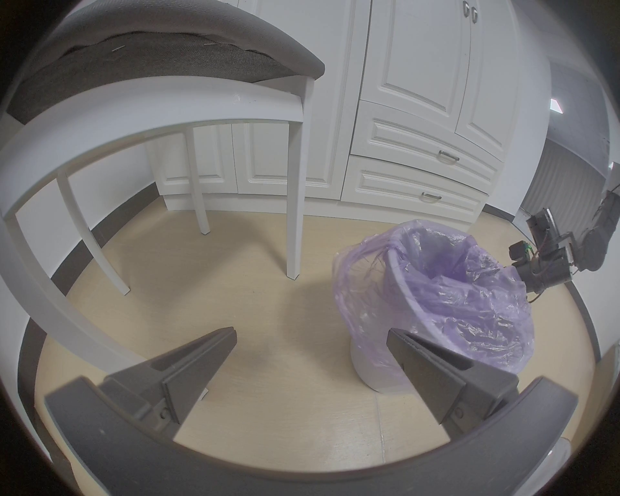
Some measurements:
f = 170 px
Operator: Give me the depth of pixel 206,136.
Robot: 45.6cm.
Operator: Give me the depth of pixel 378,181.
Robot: 58.3cm.
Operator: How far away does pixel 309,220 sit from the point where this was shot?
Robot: 66.6cm.
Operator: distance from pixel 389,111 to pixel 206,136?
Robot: 61.8cm.
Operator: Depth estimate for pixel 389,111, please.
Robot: 41.1cm.
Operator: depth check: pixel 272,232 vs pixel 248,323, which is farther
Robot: Pixel 272,232.
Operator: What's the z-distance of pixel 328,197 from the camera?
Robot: 62.9cm.
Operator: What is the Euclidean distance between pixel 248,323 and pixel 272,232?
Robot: 33.0cm.
